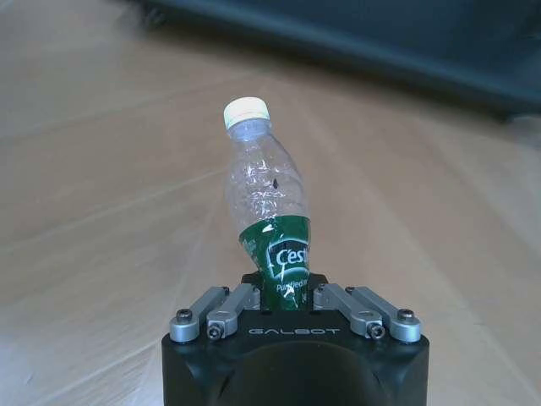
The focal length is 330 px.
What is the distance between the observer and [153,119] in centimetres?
40.1

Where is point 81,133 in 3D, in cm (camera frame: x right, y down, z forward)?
(-21.3, -8.4, 37.7)

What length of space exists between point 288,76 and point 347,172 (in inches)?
6.80

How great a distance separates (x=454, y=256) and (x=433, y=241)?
27 millimetres

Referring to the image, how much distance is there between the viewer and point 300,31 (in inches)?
15.78

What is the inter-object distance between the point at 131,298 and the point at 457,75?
0.450m

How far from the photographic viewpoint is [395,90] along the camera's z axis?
500 millimetres

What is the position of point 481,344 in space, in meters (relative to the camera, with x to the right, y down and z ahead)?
(0.203, 0.131, 0.311)

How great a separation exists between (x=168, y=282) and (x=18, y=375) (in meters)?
0.125

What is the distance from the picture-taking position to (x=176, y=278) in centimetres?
30.2

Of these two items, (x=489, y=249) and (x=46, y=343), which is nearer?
(x=46, y=343)

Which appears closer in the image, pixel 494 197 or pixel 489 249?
pixel 489 249

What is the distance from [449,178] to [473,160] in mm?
61

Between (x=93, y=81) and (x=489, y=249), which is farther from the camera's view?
(x=93, y=81)

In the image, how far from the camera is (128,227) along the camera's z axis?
322 millimetres

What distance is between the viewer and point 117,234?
1.040 feet

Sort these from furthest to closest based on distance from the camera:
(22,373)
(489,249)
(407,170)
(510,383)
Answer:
1. (407,170)
2. (489,249)
3. (510,383)
4. (22,373)

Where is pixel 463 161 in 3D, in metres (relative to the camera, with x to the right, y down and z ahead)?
(0.268, -0.062, 0.448)

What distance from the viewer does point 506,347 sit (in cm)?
31.3

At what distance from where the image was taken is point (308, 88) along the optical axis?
46.5 centimetres

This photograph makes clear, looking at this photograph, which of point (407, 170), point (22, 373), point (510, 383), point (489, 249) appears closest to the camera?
point (22, 373)

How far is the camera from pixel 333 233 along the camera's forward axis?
1.164 ft
